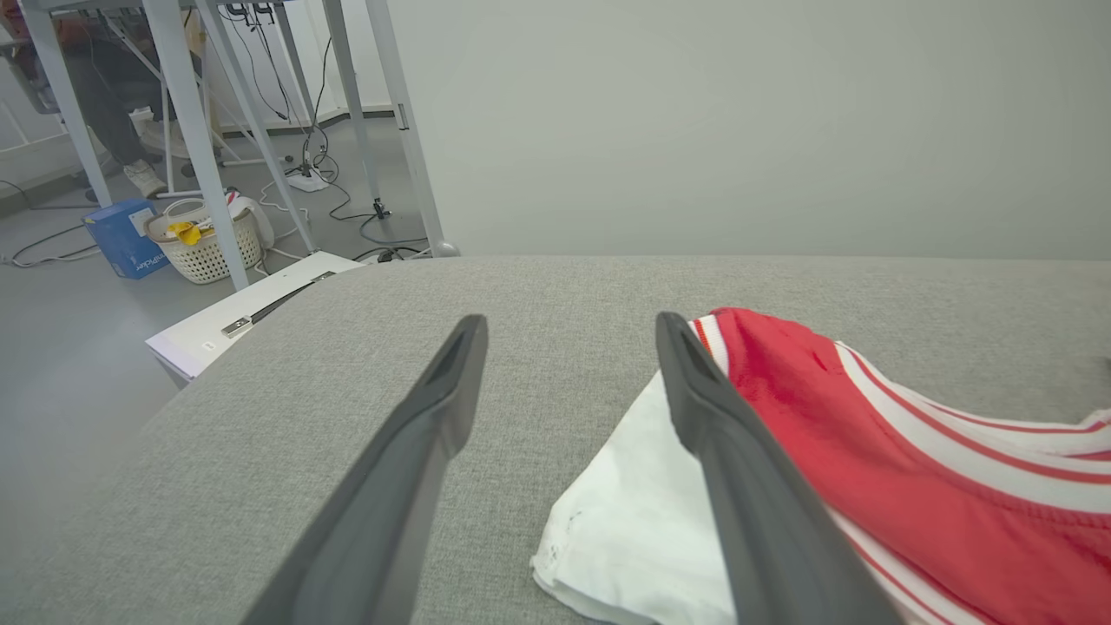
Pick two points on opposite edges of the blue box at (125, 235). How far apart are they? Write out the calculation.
Physical size ≈ 19.4 cm
Edges: (114, 203), (141, 278)
Size in the image = √((141 - 114)² + (278 - 203)²) = 80 px
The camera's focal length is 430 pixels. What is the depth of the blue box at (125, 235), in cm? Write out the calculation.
Depth = focal length · physical size / size in the image = 430 · 19.4 / 80 = 104.3 cm
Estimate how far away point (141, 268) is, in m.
1.060
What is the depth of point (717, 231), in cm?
57.6
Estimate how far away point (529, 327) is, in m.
0.276
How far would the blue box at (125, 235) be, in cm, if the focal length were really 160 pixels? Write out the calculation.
Depth = focal length · physical size / size in the image = 160 · 19.4 / 80 = 38.8 cm
